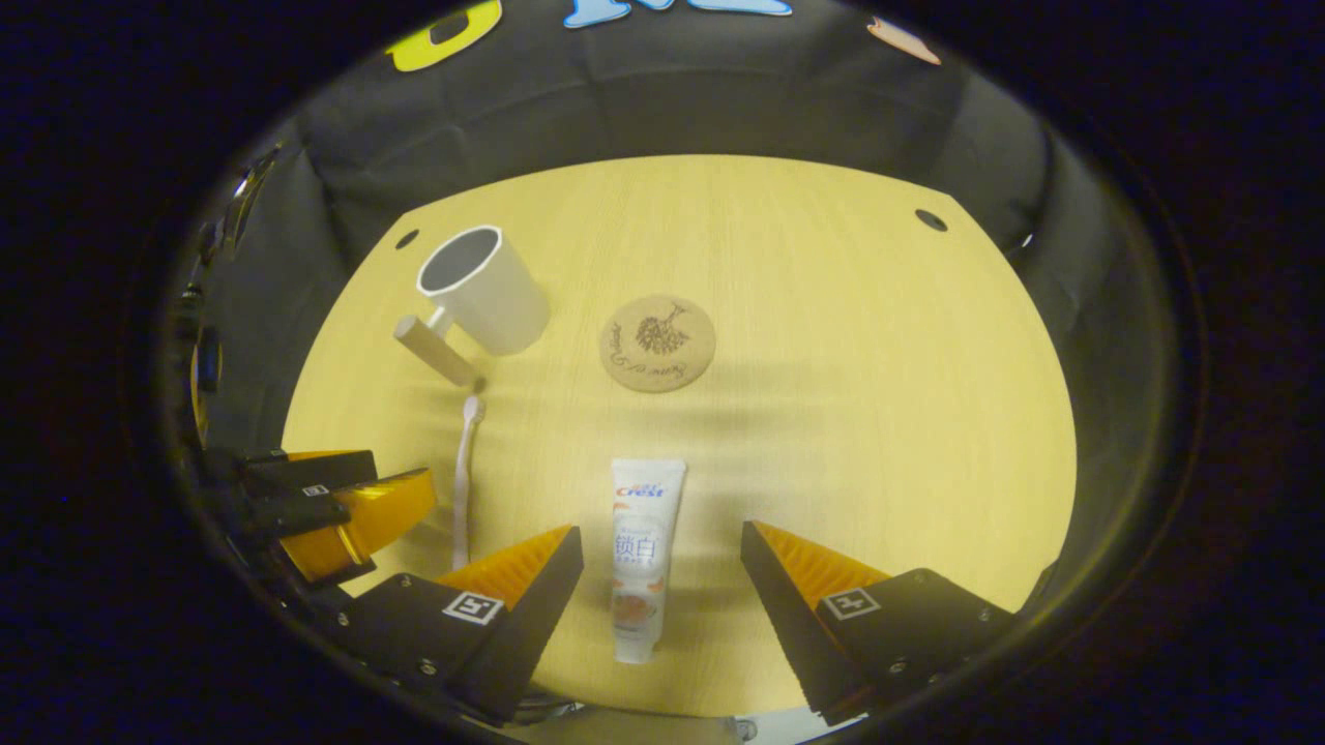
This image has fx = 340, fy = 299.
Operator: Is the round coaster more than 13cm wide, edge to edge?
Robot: no
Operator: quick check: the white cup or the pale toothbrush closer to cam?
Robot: white cup
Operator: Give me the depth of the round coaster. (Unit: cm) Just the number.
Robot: 28.3
